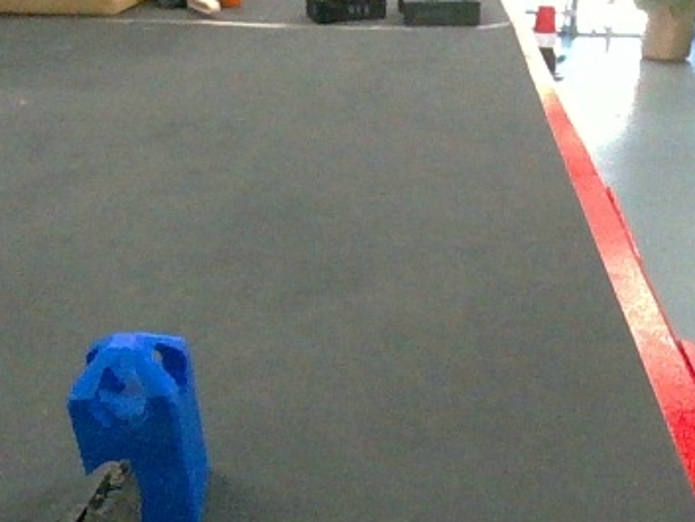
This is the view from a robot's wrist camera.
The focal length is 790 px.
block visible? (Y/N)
Y
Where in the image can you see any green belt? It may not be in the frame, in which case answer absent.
absent
